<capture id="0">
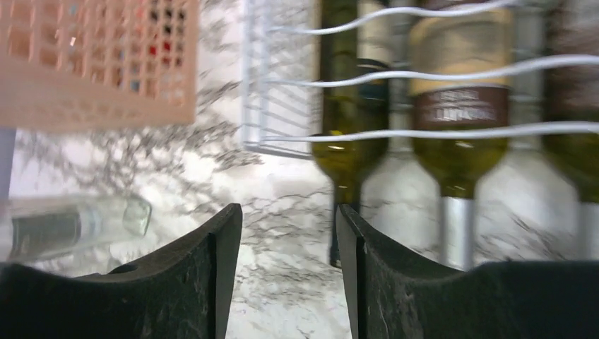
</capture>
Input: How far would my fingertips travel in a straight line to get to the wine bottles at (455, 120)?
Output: 144 mm in a straight line.
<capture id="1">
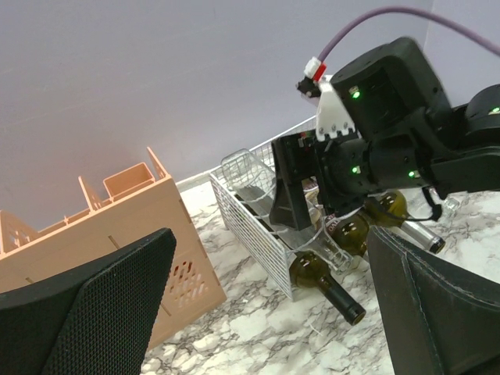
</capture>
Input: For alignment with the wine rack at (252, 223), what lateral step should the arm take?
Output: Maybe 39 mm left.
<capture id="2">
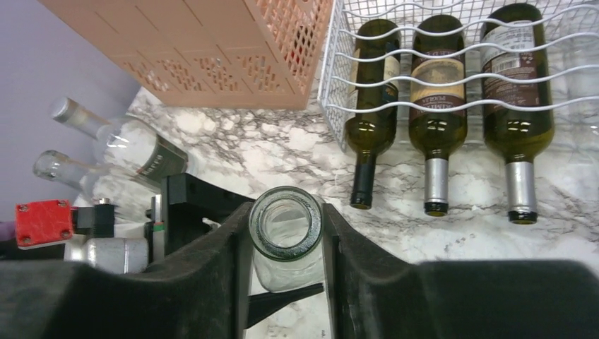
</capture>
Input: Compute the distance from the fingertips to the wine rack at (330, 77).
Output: approx 290 mm
